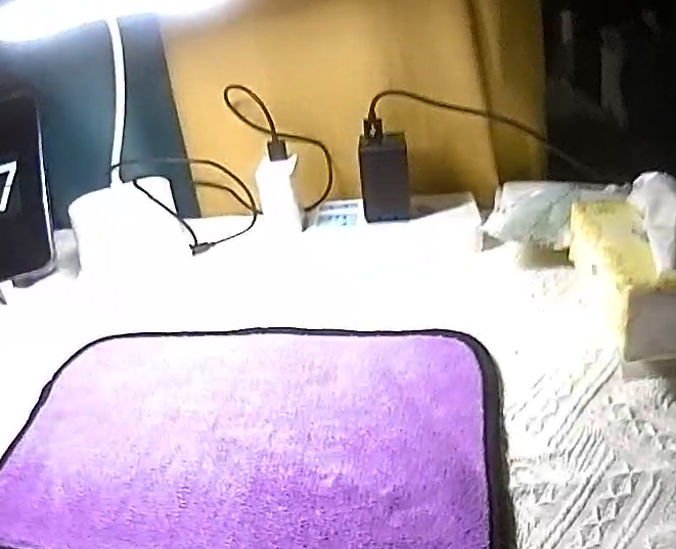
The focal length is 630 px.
Which is farther away in this picture, the surface at column 612, row 425 or the surface at column 403, row 378? -> the surface at column 403, row 378
Which is farther away in this picture, the surface at column 670, row 317 or the surface at column 66, row 265? -> the surface at column 66, row 265
Which is farther away in this picture, the surface at column 387, row 246 or the surface at column 335, row 410? -> the surface at column 387, row 246
What is the Euclidean distance between the surface at column 276, row 535 and the surface at column 335, row 410? -> 94 mm
distance camera the surface at column 276, row 535 -> 281 mm
